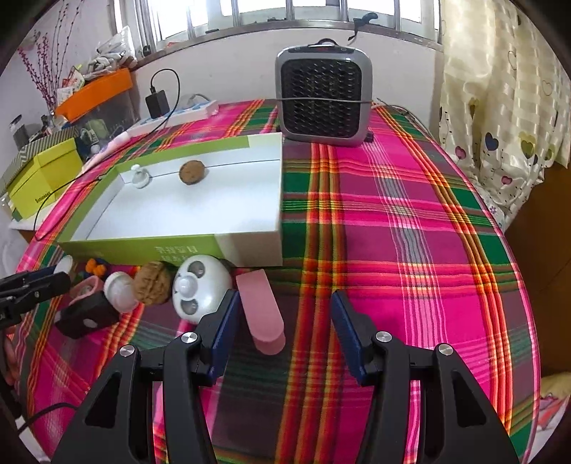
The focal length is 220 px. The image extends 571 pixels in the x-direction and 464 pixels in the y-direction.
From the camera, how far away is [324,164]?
0.755 ft

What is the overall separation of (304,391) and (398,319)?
0.07 m

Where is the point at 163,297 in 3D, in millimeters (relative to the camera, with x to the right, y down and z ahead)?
(-80, 39, 128)

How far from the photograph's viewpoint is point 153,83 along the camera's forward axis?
464 millimetres

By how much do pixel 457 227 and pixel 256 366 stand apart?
205 mm

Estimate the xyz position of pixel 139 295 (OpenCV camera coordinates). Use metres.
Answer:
(-0.096, 0.037, 0.121)

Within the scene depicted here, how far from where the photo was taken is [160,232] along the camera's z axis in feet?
0.59

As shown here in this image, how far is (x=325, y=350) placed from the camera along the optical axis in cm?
11.2

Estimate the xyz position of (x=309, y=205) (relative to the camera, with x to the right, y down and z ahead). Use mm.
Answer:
(22, -30, 189)

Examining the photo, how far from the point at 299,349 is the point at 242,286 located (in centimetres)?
4.9

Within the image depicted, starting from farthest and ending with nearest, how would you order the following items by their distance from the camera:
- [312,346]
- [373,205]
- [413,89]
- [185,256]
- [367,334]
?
[413,89] > [373,205] > [185,256] > [312,346] > [367,334]

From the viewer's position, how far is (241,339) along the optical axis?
0.393 feet

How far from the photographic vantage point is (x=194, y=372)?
0.203 ft

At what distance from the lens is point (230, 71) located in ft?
1.50

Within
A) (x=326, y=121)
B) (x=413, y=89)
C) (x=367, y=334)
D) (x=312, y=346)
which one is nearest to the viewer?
(x=367, y=334)

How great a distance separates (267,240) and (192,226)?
3.59 inches

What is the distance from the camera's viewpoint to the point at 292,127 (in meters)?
0.25

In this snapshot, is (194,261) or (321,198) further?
(321,198)

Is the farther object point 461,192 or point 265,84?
point 265,84

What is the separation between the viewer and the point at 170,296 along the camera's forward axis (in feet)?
0.44

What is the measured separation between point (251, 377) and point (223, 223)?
123 millimetres

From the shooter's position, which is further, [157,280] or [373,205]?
[373,205]

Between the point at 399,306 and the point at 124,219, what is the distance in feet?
0.90
